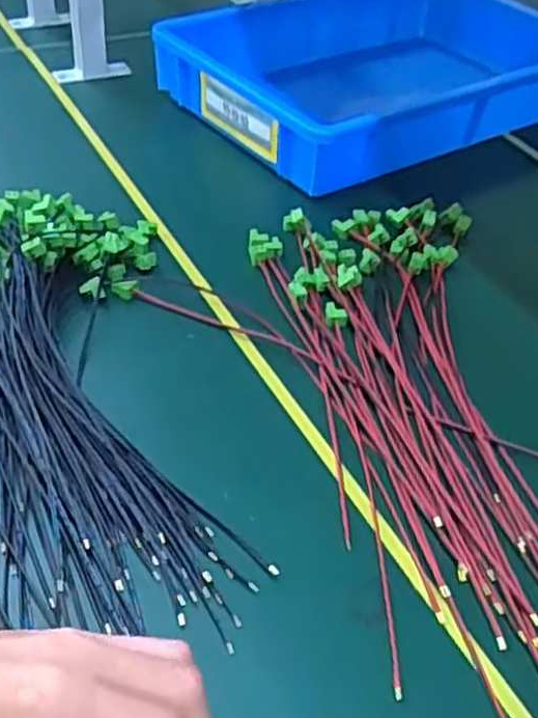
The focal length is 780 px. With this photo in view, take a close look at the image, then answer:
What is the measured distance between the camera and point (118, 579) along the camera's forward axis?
421mm

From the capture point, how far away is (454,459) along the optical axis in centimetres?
51.6

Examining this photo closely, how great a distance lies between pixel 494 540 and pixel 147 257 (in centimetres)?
34.8

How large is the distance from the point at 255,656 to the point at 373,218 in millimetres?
429

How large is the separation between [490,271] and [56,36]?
24.66 inches

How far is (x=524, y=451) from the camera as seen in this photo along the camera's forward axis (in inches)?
20.83

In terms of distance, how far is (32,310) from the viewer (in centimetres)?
56.3

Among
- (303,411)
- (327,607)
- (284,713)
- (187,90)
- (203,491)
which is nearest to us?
(284,713)

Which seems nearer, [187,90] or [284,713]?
[284,713]

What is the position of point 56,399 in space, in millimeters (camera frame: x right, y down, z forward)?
(-138, 27, 500)

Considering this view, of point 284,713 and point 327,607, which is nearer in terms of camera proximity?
point 284,713

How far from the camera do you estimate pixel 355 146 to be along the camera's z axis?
2.431 feet

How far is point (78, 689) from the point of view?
28.7 centimetres

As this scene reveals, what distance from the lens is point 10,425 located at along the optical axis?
0.492 metres

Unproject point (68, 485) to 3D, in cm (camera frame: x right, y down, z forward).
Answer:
(-12.2, 7.7, 46.4)

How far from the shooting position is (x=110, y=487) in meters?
0.467

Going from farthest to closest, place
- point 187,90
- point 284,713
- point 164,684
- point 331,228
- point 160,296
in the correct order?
point 187,90
point 331,228
point 160,296
point 284,713
point 164,684

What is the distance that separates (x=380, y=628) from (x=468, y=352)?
0.259m

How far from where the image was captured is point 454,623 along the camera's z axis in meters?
0.423

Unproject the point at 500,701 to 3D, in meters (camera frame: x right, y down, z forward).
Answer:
(0.119, 0.177, 0.396)

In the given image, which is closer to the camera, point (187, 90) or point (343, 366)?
point (343, 366)

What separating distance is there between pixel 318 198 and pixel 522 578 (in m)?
0.424
